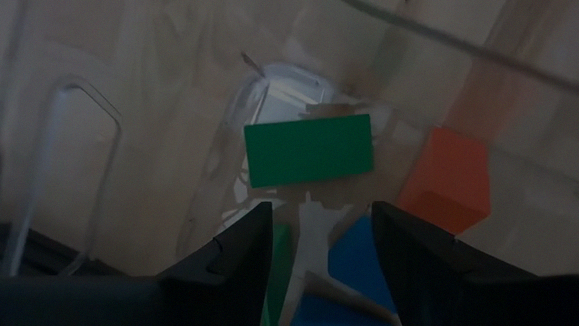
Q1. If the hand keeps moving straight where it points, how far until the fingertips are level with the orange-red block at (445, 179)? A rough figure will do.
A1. 3 centimetres

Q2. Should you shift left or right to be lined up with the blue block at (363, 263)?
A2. right

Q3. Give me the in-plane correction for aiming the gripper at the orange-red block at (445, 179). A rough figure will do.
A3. right: 6 centimetres, then up: 0 centimetres

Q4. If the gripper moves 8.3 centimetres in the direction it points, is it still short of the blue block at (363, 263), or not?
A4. no

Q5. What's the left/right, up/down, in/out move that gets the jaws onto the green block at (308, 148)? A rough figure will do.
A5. left: 0 centimetres, then up: 1 centimetre, then forward: 4 centimetres

